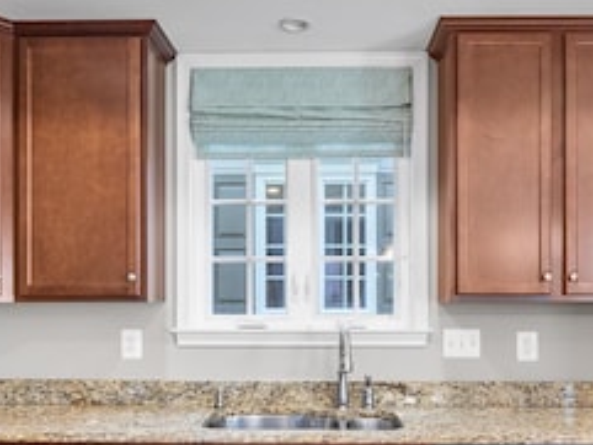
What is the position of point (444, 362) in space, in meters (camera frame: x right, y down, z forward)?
(0.60, 0.58, 3.36)

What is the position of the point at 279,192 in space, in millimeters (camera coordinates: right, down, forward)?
(-69, -115, 3571)

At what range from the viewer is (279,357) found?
3409mm

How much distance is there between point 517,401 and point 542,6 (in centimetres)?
150

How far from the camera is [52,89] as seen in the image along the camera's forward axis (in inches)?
126

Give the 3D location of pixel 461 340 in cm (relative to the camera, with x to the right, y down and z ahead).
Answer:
(67, 48, 336)

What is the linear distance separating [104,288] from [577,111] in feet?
6.04

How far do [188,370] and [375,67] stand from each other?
1459 mm

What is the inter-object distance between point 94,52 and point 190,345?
3.89 ft

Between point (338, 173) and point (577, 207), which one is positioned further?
point (338, 173)

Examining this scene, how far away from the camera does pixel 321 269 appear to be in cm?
351

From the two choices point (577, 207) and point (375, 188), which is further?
point (375, 188)

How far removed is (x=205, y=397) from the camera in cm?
336

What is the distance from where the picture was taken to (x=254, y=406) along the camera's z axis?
3.32m

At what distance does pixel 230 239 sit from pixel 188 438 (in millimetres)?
1074

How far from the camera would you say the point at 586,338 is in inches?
130

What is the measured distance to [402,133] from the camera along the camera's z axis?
3.47 m

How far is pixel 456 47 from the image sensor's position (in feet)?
10.2

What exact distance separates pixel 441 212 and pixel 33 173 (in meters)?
1.55

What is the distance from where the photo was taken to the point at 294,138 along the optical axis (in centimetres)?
348
